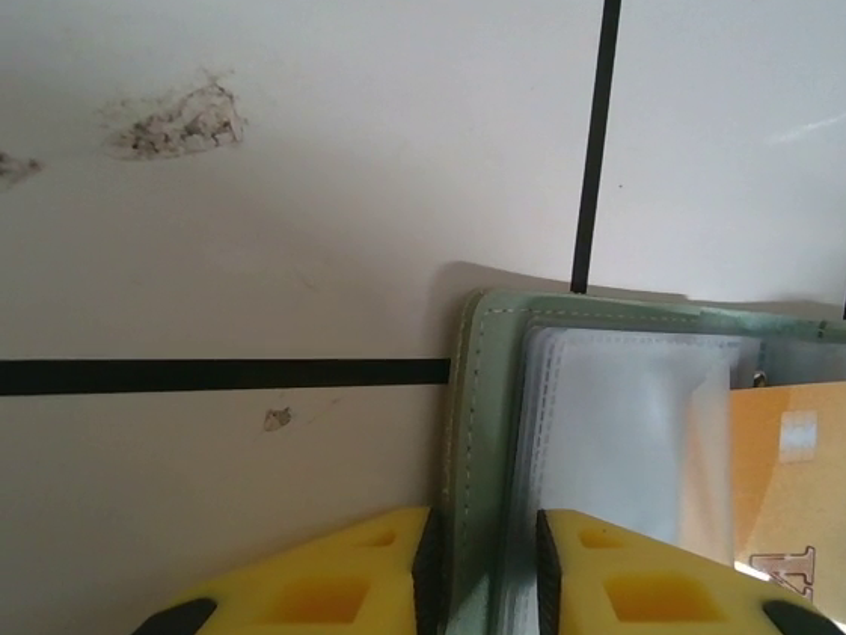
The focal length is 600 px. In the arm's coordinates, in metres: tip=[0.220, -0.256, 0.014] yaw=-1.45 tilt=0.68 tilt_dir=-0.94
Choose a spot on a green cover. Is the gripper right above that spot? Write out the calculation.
Green cover: pixel (486, 361)
Going straight down, the gripper lands at: (488, 535)
Offset right in the picture ≈ 0.000 m
Offset up in the picture ≈ 0.028 m
Picture right, in the arm's axes = (cos(yaw), sin(yaw)) = (cos(-1.45), sin(-1.45)) = (0.121, -0.993)
Picture up, in the arm's axes = (-sin(yaw), cos(yaw)) = (0.993, 0.121)
Move = offset right * picture right + offset up * picture up = 0.000 * (0.121, -0.993) + 0.028 * (0.993, 0.121) = (0.028, 0.003) m
Target = tip + move = (0.220, -0.256) + (0.028, 0.003) = (0.248, -0.253) m
Length of the move = sqrt(0.028^2 + 0.003^2) = 0.028 m
Lined up (within 0.02 m)? 0.028 >= 0.02, so no
